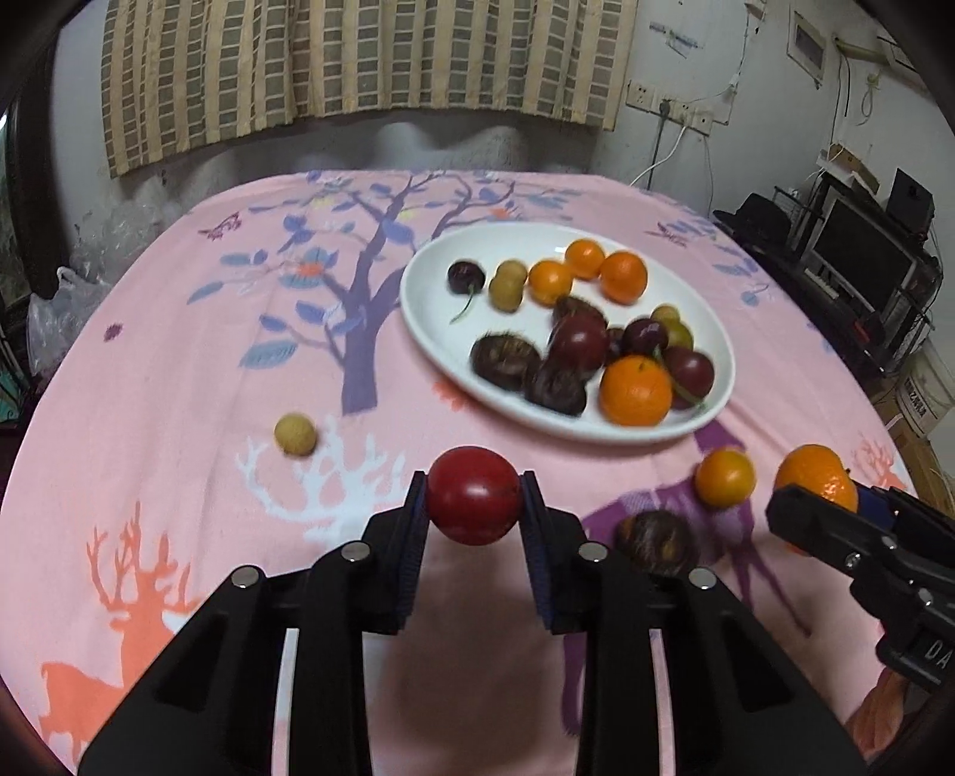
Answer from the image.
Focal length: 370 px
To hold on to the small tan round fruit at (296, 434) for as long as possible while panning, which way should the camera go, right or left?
left
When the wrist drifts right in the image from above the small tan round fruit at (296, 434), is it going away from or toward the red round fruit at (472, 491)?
toward
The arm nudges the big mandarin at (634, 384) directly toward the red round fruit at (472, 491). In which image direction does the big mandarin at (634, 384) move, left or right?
left
